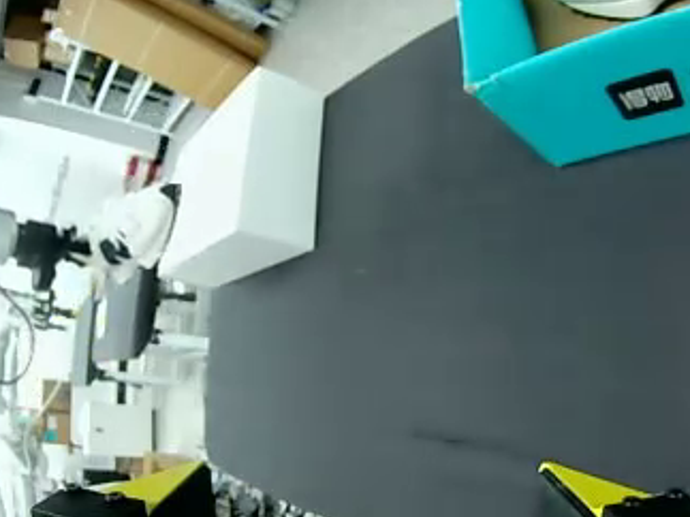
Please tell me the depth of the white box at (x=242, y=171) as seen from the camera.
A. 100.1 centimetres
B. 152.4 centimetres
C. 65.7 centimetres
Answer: C.
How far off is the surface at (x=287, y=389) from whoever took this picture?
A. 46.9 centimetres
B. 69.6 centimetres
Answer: B.
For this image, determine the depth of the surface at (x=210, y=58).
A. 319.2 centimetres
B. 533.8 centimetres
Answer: A.
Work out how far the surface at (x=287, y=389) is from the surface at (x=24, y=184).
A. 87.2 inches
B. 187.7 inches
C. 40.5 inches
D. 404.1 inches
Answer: B.
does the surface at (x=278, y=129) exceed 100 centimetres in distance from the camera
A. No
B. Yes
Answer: A.
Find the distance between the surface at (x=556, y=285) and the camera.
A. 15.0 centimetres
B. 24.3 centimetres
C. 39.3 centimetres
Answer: C.
